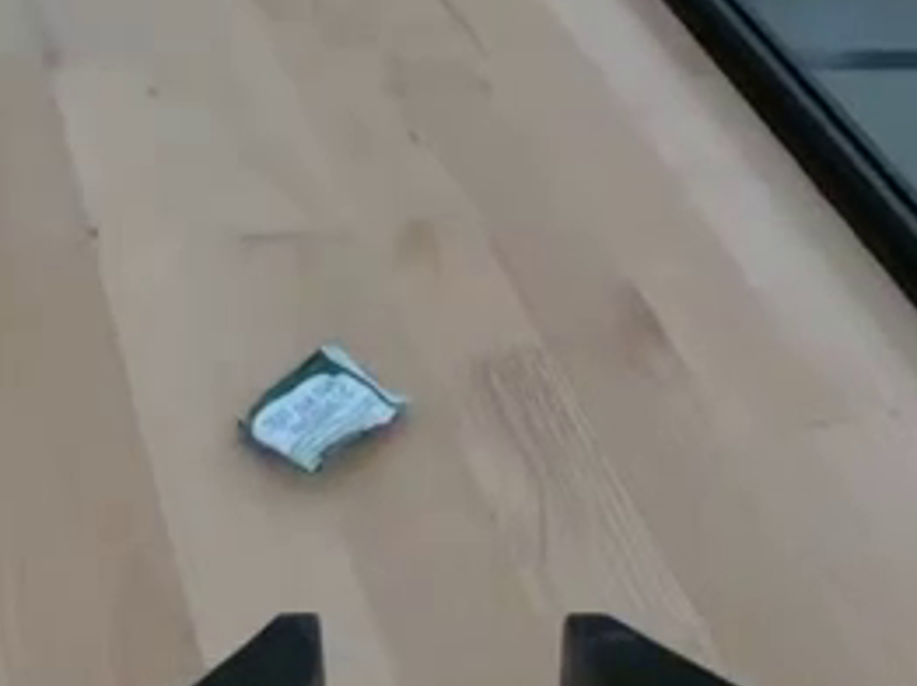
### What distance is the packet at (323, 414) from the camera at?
About 33.9 centimetres from the camera.

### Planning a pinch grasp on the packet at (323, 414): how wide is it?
Maybe 2.9 centimetres.

